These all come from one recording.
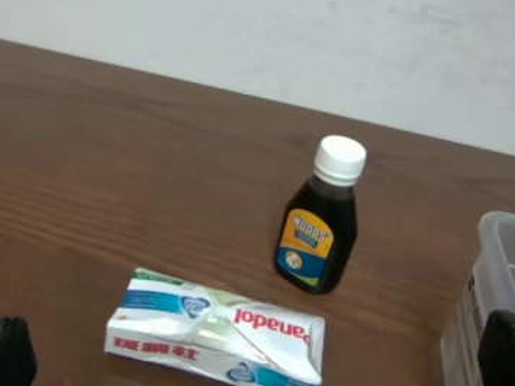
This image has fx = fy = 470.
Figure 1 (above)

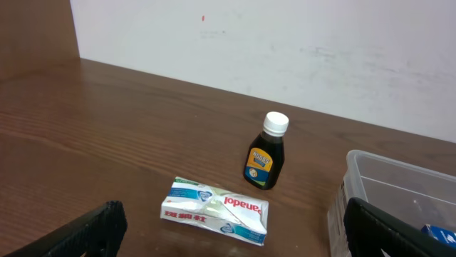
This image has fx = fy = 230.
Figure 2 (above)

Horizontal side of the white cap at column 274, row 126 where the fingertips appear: left
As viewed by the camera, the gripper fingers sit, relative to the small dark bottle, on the left.
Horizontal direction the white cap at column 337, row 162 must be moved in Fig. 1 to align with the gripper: left.
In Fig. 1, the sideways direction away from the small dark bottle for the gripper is left.
